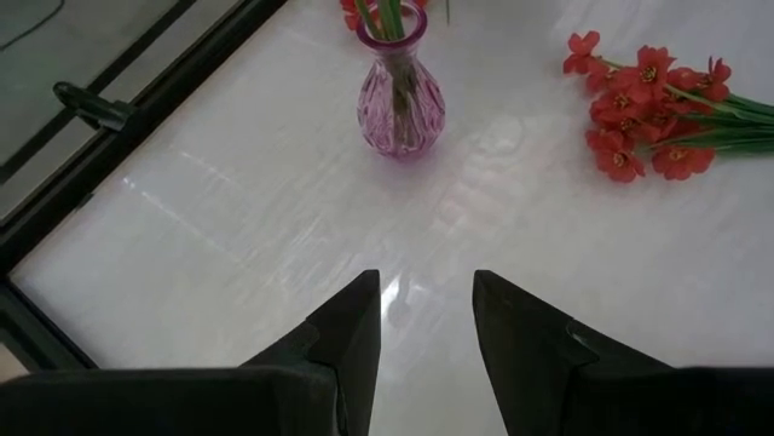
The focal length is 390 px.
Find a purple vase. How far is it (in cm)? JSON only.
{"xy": [402, 108], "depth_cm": 24.7}
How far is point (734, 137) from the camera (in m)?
0.266
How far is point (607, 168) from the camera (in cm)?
27.4
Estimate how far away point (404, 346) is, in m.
0.245
